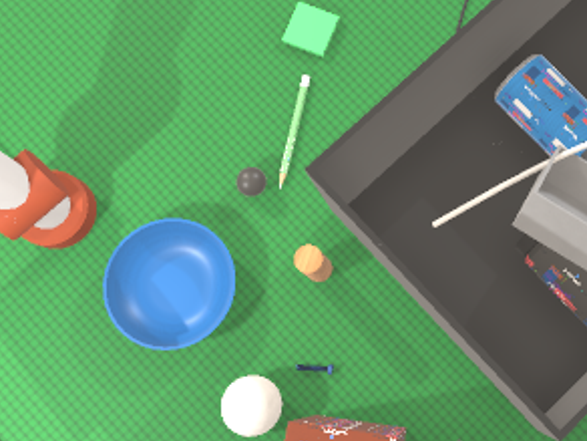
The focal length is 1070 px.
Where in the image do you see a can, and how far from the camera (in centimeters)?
(549,105), 102.3 centimeters

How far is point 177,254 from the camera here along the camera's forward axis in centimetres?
111.9

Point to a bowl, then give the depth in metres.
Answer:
(169, 284), 1.116 metres

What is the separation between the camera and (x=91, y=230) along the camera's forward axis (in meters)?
1.14

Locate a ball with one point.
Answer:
(252, 405)

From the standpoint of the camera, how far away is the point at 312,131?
1123 mm

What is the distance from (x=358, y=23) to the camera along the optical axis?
1134mm

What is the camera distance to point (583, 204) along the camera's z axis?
0.95 m

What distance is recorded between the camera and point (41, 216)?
104.0cm
